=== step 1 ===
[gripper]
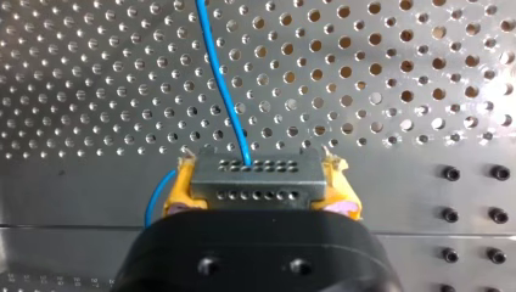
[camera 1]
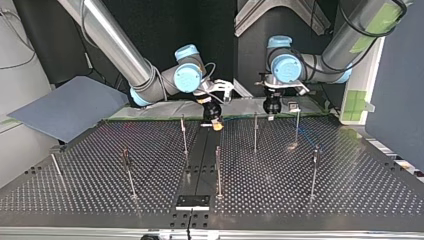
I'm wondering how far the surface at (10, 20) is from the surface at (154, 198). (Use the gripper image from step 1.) Around 21.6 centimetres
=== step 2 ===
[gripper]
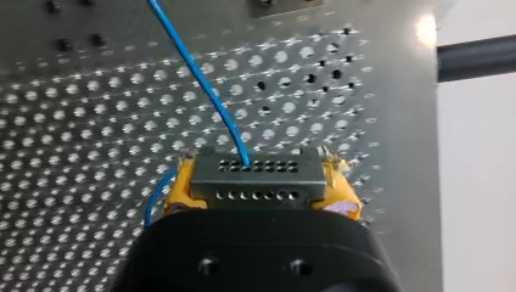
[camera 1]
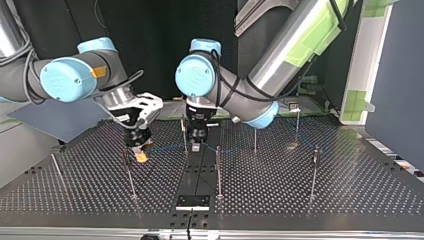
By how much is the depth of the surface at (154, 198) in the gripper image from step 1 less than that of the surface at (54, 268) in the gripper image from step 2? 7.2 centimetres
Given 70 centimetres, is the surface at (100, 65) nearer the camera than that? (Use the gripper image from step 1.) Yes
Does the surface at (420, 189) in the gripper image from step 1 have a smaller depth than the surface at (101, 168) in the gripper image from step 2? Yes
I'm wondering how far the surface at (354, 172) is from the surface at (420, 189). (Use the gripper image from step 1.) Around 5.0 centimetres
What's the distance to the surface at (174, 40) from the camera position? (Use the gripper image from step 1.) Around 30.5 centimetres
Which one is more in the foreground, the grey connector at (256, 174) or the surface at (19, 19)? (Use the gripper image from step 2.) The grey connector at (256, 174)
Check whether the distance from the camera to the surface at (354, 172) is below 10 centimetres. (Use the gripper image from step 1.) No
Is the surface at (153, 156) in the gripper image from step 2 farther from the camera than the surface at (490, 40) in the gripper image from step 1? Yes
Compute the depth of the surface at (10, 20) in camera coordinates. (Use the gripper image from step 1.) Around 34.3 centimetres
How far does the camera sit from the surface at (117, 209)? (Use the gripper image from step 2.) Around 37.3 centimetres
